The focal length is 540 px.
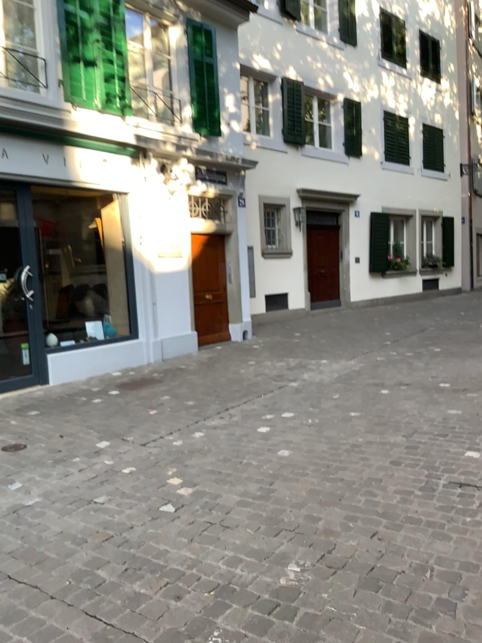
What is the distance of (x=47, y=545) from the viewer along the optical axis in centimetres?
270

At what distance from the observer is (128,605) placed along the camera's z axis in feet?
7.09

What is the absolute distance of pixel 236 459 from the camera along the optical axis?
12.4 ft

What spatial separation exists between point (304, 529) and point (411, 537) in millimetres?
508

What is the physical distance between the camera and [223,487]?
3.27 metres

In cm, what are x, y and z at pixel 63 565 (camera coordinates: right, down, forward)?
(-82, 116, 249)

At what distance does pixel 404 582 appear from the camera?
7.05 feet

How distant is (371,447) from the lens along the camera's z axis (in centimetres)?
378

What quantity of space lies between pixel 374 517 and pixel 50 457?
8.21 feet

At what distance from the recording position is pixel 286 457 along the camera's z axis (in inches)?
147

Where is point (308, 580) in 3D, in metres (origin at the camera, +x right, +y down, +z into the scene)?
(0.28, 1.10, 2.22)

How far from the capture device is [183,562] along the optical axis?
2.43 metres

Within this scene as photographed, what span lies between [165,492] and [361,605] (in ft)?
5.01

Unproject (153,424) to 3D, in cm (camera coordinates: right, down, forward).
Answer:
(-78, 99, 486)

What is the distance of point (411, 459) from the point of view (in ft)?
11.4
